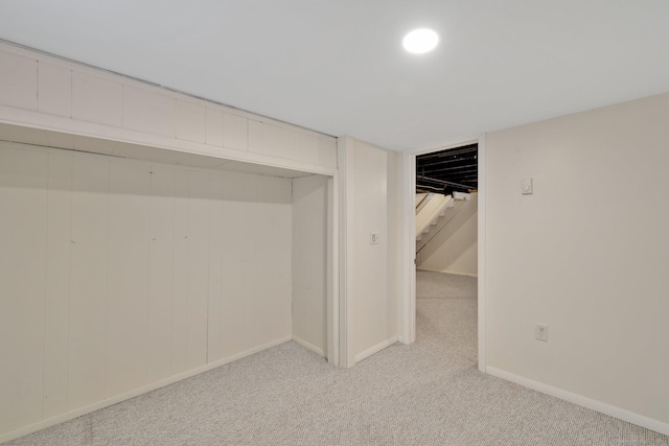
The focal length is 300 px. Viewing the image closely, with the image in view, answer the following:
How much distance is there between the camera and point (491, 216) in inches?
95.0

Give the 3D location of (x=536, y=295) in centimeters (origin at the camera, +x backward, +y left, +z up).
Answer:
(-220, -148, -53)

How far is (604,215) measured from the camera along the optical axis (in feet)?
6.29

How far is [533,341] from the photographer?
2.22 meters

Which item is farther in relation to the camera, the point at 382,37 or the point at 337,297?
the point at 337,297

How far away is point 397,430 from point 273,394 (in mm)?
880

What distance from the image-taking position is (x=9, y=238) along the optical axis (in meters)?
1.68

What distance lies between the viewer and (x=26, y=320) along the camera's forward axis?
173 cm

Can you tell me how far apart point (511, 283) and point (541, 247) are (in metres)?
0.36

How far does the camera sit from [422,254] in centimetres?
756

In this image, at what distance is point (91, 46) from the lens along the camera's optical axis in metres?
1.31

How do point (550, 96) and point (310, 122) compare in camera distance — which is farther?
point (310, 122)

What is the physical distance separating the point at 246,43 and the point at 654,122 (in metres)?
2.29

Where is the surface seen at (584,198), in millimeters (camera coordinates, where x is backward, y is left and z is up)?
(-1991, -1654, 159)

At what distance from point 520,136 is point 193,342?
117 inches

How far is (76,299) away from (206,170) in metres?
1.21

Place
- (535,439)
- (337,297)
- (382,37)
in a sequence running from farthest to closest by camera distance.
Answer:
(337,297) → (535,439) → (382,37)

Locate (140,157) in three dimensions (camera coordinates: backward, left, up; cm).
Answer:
(-203, 130, 44)

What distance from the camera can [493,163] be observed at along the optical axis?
2398 millimetres

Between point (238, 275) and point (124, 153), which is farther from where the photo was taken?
point (238, 275)

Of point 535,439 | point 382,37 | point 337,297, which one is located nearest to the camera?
point 382,37

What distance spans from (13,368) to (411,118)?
2.85 m

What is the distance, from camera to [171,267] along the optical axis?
2283mm
